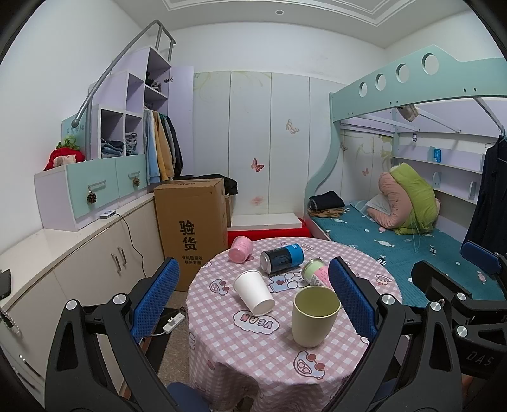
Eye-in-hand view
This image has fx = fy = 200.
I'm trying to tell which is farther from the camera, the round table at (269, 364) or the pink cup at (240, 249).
I think the pink cup.
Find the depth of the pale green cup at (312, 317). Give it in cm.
Depth: 24.1 cm.
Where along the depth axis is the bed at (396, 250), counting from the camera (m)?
1.054 m from the camera.
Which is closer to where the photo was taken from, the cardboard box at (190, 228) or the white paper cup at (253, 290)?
Closer: the white paper cup
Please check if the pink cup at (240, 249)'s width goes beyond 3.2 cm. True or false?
true
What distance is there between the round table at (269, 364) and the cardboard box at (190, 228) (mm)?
approx 1087 mm
